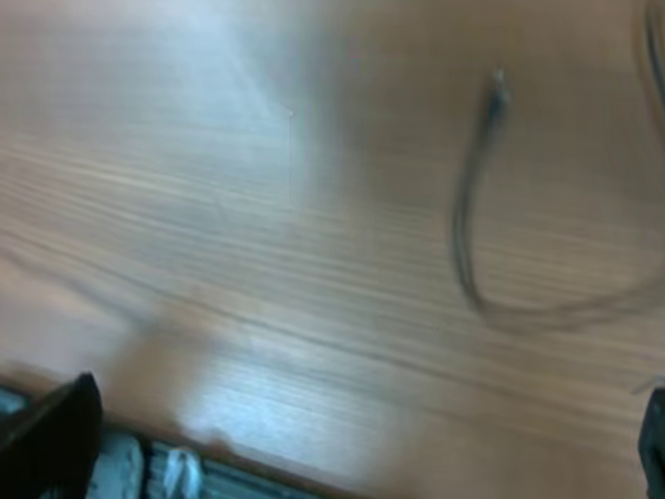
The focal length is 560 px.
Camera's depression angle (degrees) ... 68 degrees
